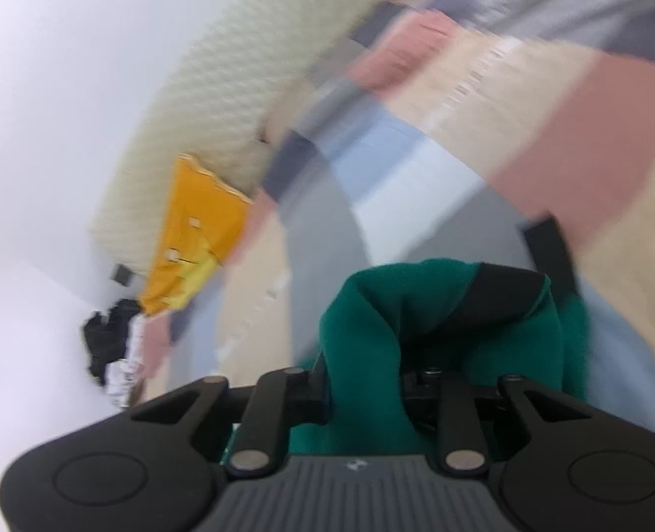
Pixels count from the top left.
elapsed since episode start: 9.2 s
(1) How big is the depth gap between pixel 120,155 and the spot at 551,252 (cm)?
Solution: Pixel 120,155 is farther by 93 cm.
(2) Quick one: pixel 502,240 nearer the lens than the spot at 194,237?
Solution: yes
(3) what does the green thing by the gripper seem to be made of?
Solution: soft fabric, maybe fleece
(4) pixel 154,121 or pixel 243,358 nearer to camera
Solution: Pretty sure it's pixel 243,358.
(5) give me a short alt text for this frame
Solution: A black gripper at a green cloth on a bed with a patchwork-patterned cover, with other clothes further back.
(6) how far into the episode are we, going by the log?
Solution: 9.2 s
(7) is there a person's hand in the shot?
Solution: no
